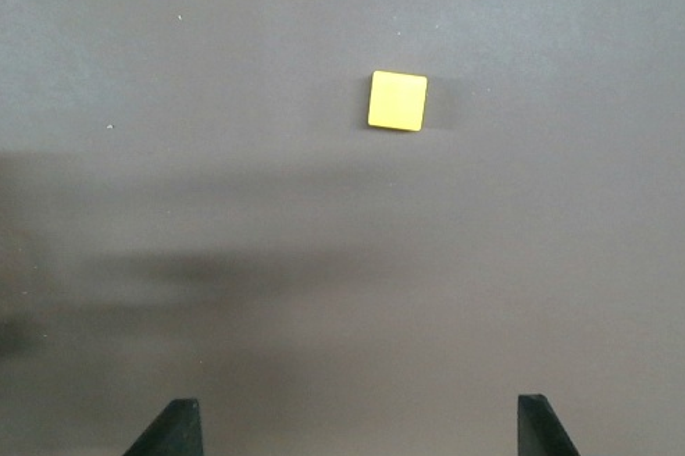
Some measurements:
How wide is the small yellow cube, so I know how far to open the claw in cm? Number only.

5.2

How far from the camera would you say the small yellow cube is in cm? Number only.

51.1

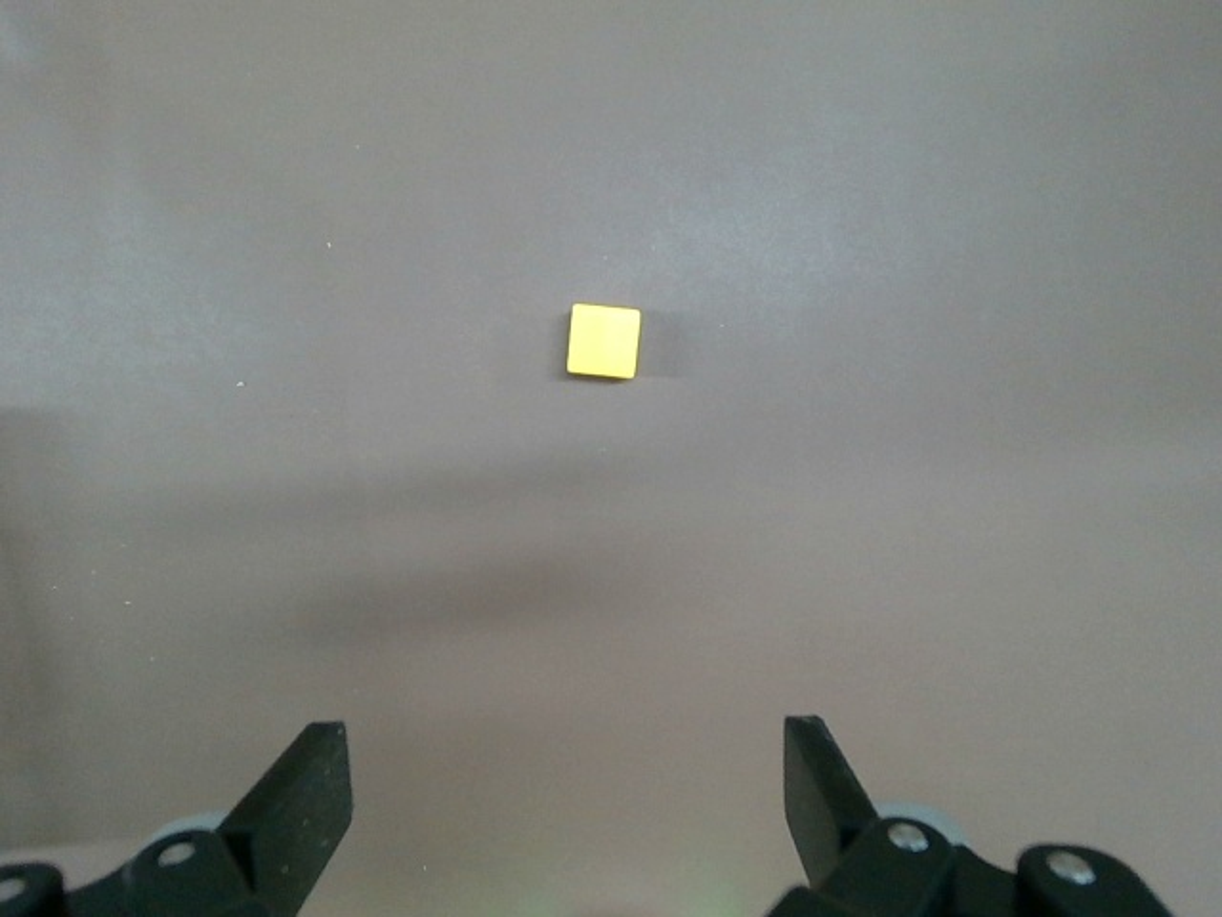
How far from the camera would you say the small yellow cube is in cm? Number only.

55.5

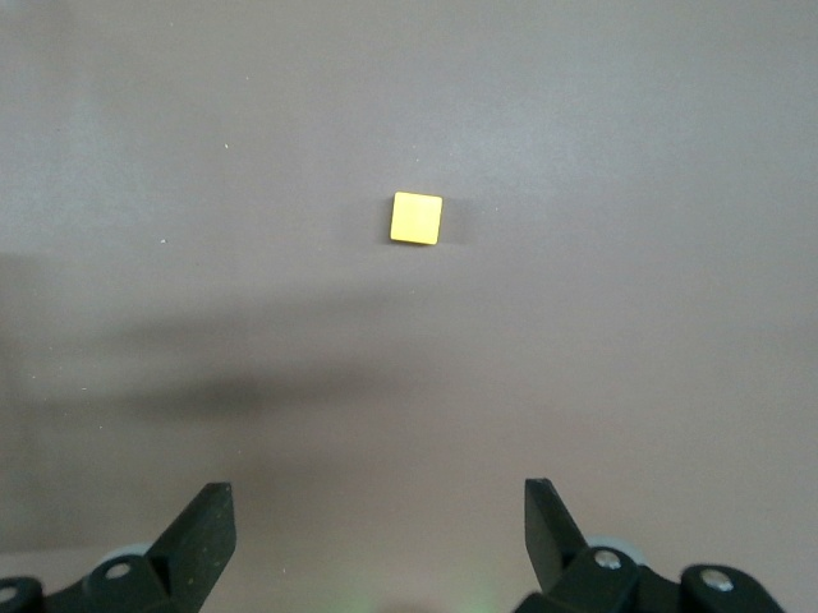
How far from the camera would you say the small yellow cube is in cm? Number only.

53.8

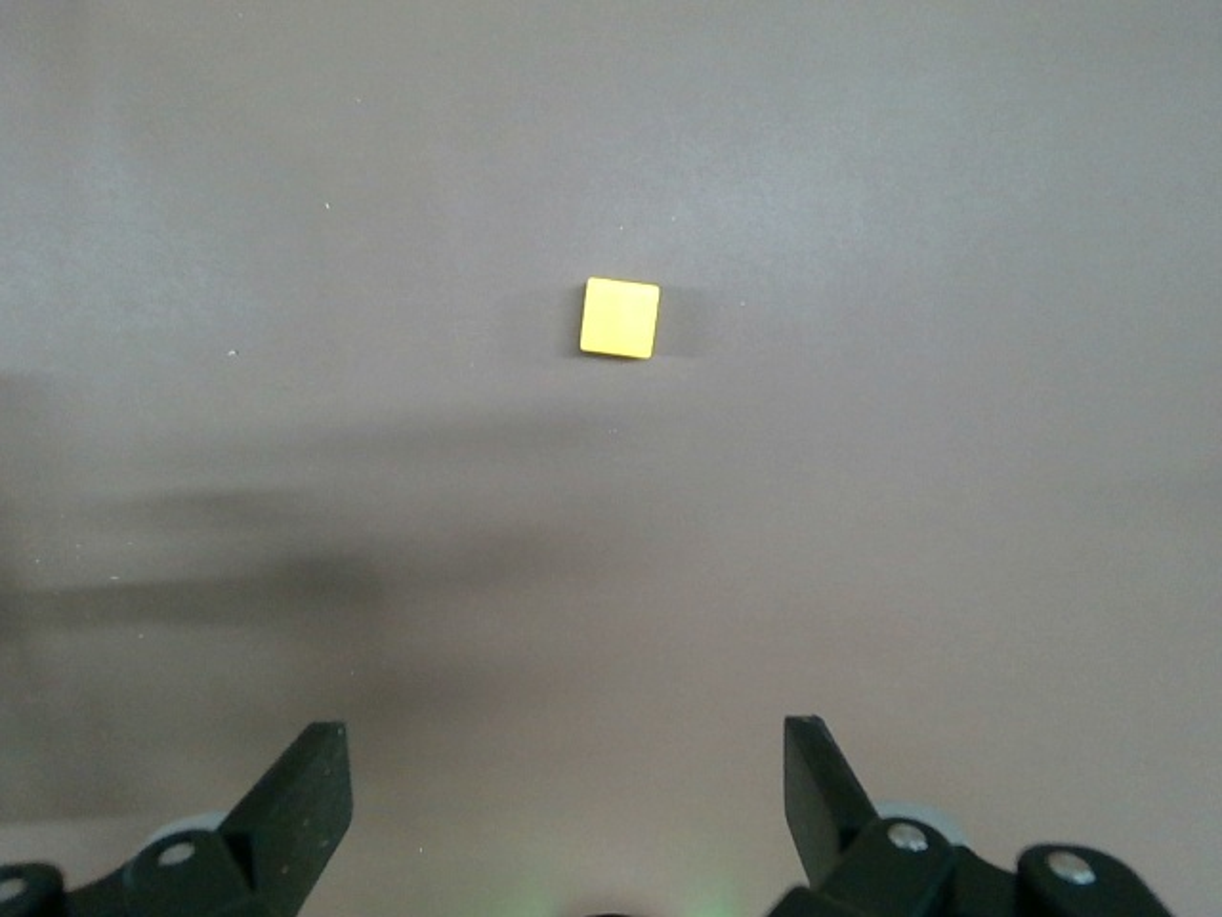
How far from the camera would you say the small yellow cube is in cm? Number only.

52.3

